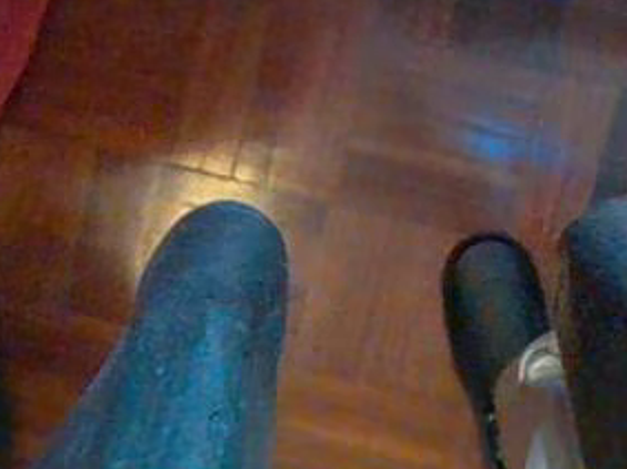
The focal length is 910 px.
Distance of the spot at column 38, row 49 from the lens in m? Leave out the unit.
0.685
please estimate depth for the spot at column 404, row 69
Answer in m. Leave out the unit.
0.649
What's the camera's distance to the parquet floor at column 371, row 124 in m? Leave out the unit.
0.663
Find the distance between the spot at column 588, row 348 and the camera. Answer in m. Leave out the unit.
0.092
How far away from the viewer does the spot at column 612, row 136 sit in m? Leave out the unit.
0.643
Give the depth of the spot at column 255, row 197 relative to the camera. Answer in m. Leave out the unit.
0.677
